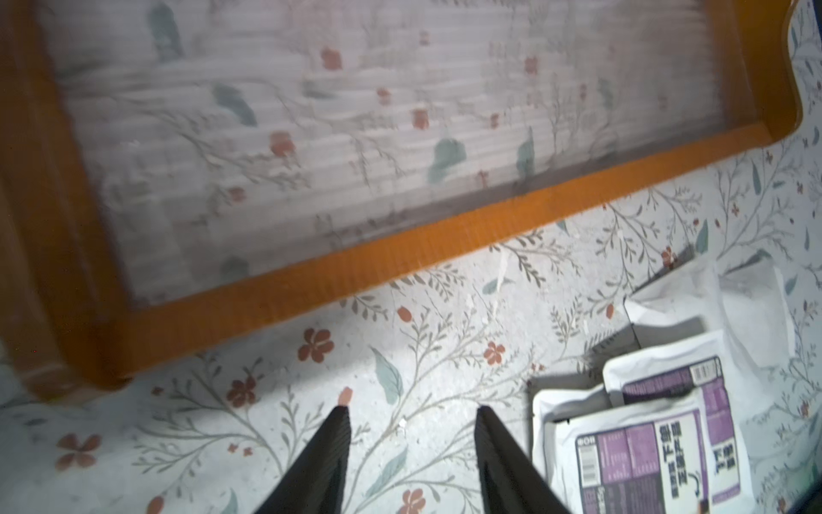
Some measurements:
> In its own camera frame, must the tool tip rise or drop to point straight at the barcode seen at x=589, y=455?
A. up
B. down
B
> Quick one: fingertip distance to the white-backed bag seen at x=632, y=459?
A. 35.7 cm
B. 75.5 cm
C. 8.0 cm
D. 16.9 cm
D
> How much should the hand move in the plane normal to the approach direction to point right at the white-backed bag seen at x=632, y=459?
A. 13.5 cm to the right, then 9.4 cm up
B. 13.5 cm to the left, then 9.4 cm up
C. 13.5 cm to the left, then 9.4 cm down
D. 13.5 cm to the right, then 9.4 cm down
D
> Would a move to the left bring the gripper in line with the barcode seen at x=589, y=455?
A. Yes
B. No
B
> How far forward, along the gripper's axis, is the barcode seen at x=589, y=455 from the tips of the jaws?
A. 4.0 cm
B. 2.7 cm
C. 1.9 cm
A
